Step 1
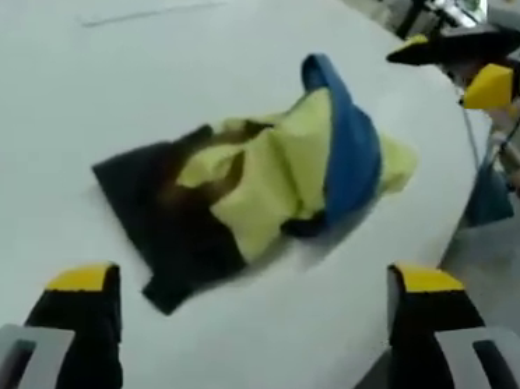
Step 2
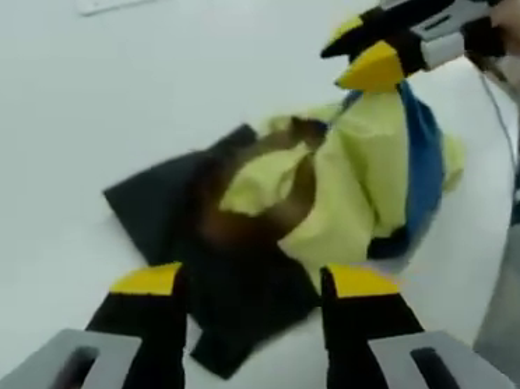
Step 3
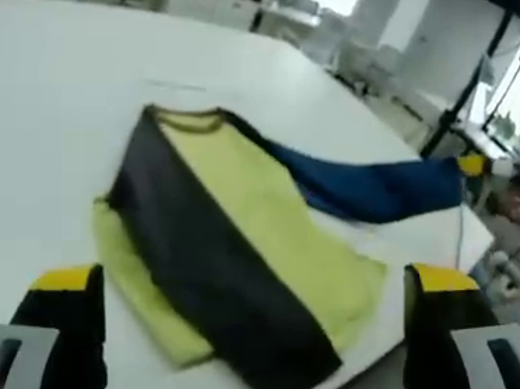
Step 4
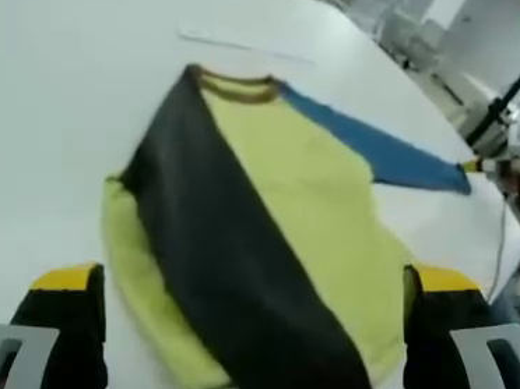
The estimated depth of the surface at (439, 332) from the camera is 7.1 cm.
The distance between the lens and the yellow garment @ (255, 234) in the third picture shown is 34.6 cm.
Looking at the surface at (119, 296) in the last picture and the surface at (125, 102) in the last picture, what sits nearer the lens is the surface at (119, 296) in the last picture.
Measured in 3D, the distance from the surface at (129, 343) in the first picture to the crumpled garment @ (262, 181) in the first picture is 15.8 cm.
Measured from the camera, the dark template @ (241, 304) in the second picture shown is 15.8 cm away.
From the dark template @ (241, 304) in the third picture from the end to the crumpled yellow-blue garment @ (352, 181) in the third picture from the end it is 9.5 cm.
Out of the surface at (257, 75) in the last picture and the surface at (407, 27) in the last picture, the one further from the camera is the surface at (407, 27) in the last picture.
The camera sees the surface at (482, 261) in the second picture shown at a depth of 23.5 cm.
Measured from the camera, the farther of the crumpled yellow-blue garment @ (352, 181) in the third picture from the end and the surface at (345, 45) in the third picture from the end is the surface at (345, 45) in the third picture from the end.
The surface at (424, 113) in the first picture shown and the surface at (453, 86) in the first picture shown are 28.3 cm apart.
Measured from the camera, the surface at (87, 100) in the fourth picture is 28.6 cm away.
